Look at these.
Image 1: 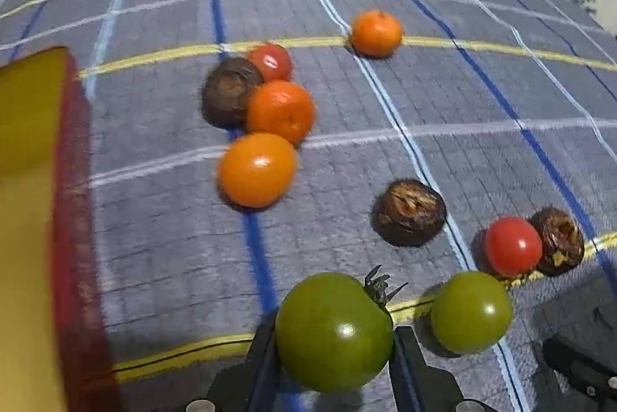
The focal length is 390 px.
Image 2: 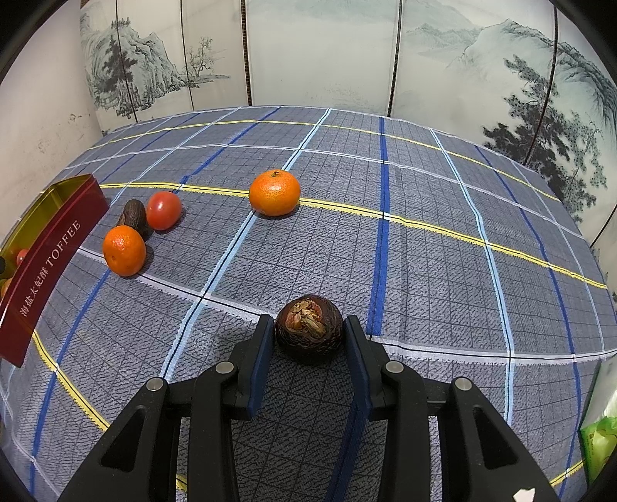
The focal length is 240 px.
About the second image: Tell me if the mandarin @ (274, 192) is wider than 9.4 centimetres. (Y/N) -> N
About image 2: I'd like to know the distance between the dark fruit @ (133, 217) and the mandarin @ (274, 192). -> About 12.0 centimetres
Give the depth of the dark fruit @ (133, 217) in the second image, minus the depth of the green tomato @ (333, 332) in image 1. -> 4.9 centimetres
